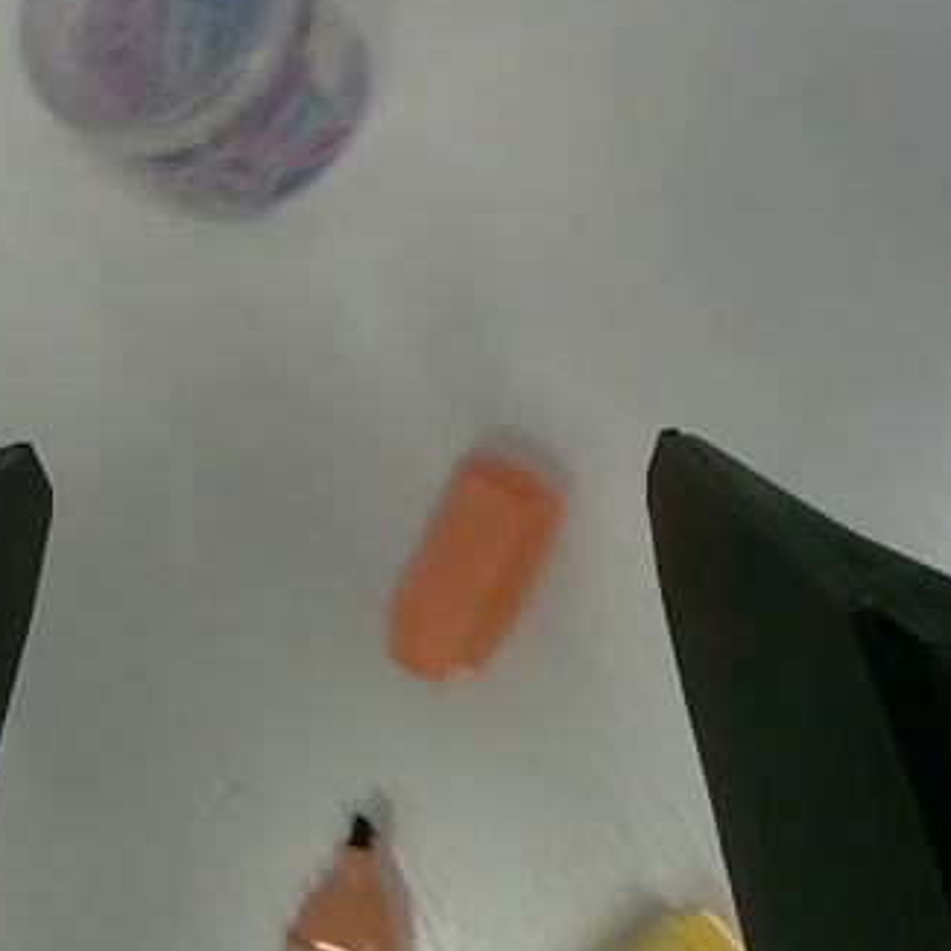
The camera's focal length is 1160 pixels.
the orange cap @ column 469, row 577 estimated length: 47 mm
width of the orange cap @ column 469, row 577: 24 mm
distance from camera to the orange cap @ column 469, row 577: 230 mm
